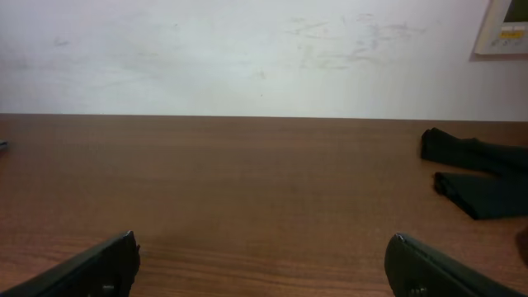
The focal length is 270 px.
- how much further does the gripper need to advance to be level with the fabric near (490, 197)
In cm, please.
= 22.4
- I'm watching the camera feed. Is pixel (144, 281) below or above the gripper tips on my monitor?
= below
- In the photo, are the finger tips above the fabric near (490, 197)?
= no
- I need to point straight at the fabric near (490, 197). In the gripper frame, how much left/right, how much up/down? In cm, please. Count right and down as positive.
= (30.3, 13.6)
